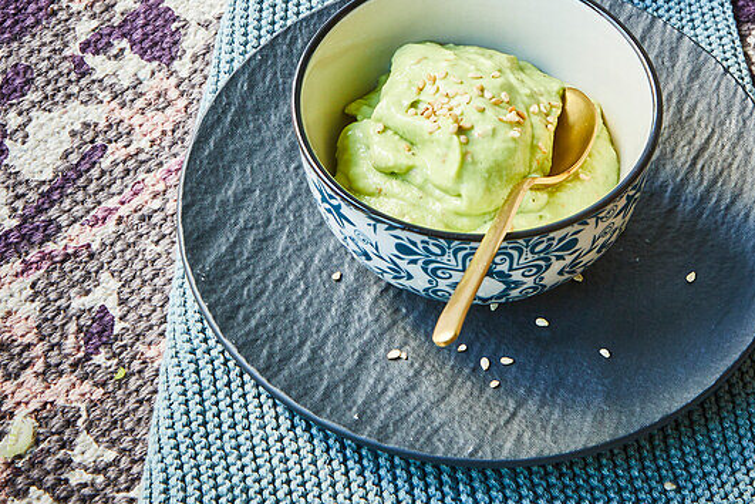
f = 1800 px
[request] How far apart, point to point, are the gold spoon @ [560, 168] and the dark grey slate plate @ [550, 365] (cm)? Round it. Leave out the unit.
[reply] 7
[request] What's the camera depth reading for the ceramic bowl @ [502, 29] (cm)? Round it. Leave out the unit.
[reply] 65
